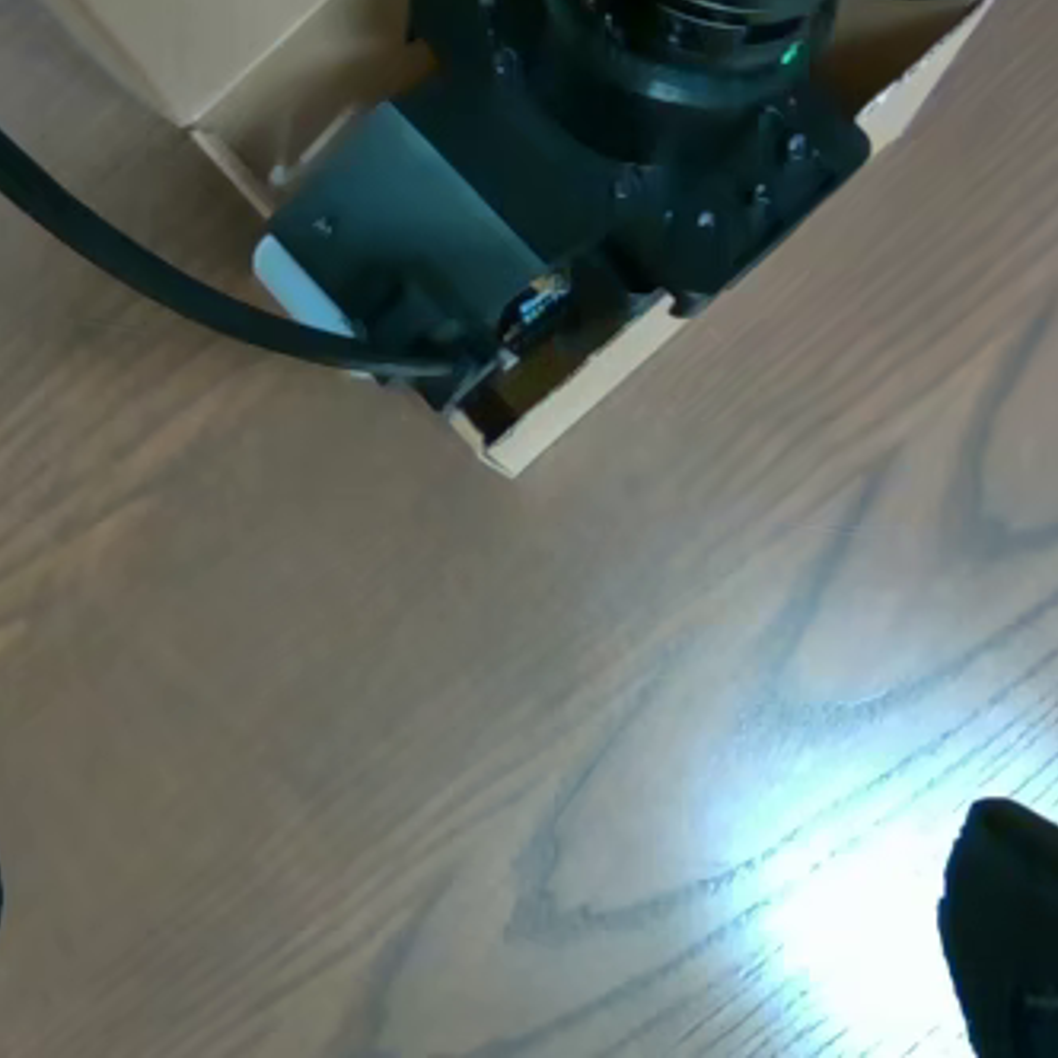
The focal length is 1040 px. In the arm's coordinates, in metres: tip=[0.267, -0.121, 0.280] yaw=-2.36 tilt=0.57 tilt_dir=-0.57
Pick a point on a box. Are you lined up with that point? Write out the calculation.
Box: at (237, 7)
Spot straight below the gripper: (566, 655)
Gap right in the picture ≈ -0.096 m
Gap up in the picture ≈ 0.200 m
Picture right, in the arm's axes = (cos(yaw), sin(yaw)) = (cos(-2.36), sin(-2.36)) = (-0.710, -0.704)
Picture up, in the arm's axes = (-sin(yaw), cos(yaw)) = (0.704, -0.710)
Move = gap right * picture right + gap up * picture up = -0.096 * (-0.710, -0.704) + 0.200 * (0.704, -0.710) = (0.209, -0.074) m
Goal = tip + move = (0.267, -0.121) + (0.209, -0.074) = (0.476, -0.195) m
Length of the move = sqrt(0.209^2 + (-0.074)^2) = 0.222 m
Lined up (within 0.02 m)? 0.222 >= 0.02, so no
